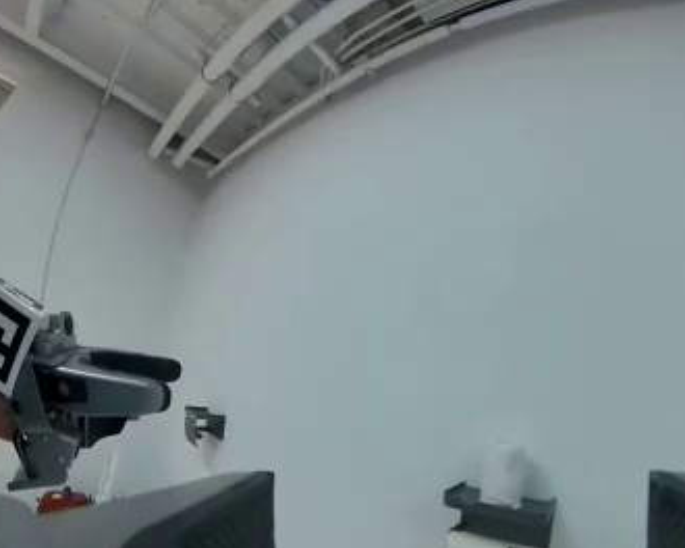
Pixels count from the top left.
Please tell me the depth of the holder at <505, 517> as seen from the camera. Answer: approximately 30.2 centimetres
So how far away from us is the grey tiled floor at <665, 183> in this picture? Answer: grey tiled floor not visible
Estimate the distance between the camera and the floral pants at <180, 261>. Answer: can't see any floral pants
